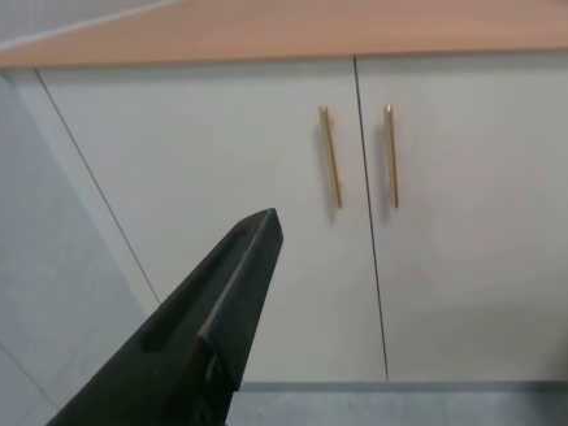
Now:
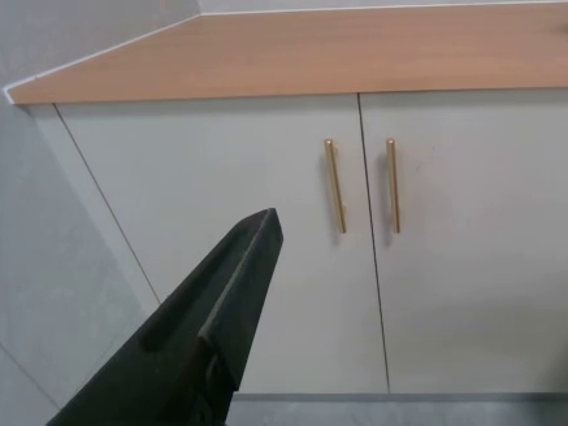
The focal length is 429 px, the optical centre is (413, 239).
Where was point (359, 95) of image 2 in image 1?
[356, 59]
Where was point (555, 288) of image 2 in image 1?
[560, 269]
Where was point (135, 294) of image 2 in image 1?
[124, 275]
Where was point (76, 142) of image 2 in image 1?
[59, 111]
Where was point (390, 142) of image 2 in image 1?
[388, 109]
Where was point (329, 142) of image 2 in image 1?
[324, 110]
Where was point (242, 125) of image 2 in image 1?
[233, 92]
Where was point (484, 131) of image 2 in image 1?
[486, 98]
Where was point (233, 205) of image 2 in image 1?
[225, 180]
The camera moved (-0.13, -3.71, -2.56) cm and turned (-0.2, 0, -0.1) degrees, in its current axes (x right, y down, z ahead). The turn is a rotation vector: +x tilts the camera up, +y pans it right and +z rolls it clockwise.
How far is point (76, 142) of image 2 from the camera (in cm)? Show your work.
In image 1: (59, 111)
Lens distortion: too large to triangulate
Estimated depth: about 57.2 cm
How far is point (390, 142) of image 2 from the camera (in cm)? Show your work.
In image 1: (388, 109)
Lens distortion: small
With the camera's turn undone = (388, 109) rotated by (0.2, 0, 0.1) degrees = (388, 107)
Parallax in y = 107 - 142 = -35 px
Pixels from centre = 107 - 239 = -132 px
Depth = (focal length * move down - pixels from centre * move ahead) / parallax = (429 * (-3.71) - (-132) * (-2.56)) / (-35) = (-1591.59 - 337.92) / (-35) = -1929.51 / (-35) = 55.1 cm
